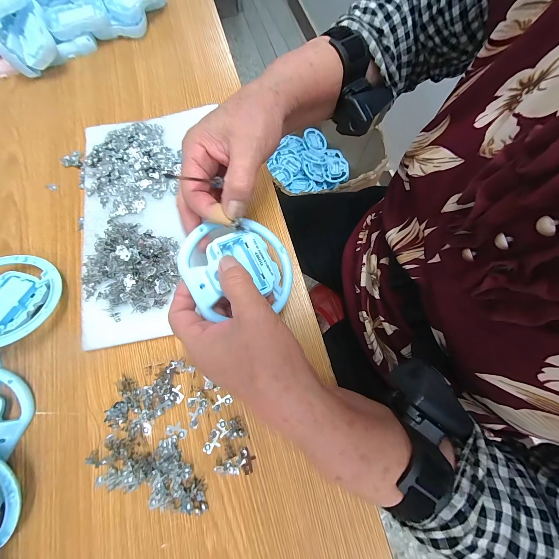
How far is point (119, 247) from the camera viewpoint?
0.899ft

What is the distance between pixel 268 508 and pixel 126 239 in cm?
30.6

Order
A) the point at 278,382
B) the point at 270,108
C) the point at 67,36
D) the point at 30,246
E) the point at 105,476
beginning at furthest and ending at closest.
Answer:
the point at 67,36 → the point at 30,246 → the point at 105,476 → the point at 270,108 → the point at 278,382

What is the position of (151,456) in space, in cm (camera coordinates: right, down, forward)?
(-12.0, 16.6, 23.3)

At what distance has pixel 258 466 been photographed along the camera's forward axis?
22.9 centimetres

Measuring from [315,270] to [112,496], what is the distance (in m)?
0.50

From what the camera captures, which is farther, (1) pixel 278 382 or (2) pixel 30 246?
(2) pixel 30 246

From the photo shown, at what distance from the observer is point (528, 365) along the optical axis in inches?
6.26

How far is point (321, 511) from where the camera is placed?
0.22 metres

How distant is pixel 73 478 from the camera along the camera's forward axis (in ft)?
0.76

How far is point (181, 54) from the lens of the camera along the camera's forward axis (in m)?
0.41

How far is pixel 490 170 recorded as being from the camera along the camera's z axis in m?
0.16

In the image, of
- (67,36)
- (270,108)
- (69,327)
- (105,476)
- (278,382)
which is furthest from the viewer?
(67,36)

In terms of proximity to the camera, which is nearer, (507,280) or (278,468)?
(507,280)

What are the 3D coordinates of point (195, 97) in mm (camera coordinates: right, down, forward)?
(-124, -270, 368)

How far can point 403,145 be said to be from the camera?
2.268ft

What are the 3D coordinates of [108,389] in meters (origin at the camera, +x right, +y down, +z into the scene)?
(-0.174, 0.112, 0.253)

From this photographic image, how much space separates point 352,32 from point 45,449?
19.58 inches

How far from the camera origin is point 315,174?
98.2 cm

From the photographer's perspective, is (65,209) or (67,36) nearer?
(65,209)

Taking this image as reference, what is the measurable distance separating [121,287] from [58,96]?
1.164 feet

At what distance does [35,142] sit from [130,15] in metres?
0.25

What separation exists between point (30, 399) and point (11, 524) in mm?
98
